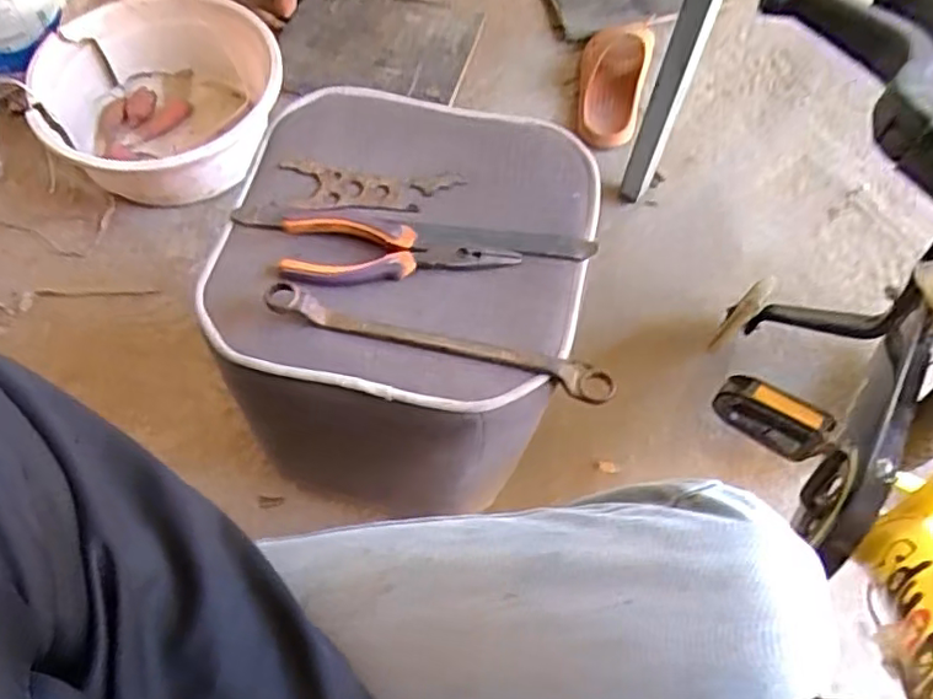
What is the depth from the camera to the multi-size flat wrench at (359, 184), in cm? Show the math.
Edge pixels: (278, 170), (459, 174)
True size across the view ≈ 15.2 cm
Size in pixels = √((459 − 278)² + (174 − 170)²) = 181 px
Focal length ≈ 690 px
Distance = focal length × true size ÷ size in pixels = 690 × 15.2 ÷ 181 = 57.9 cm
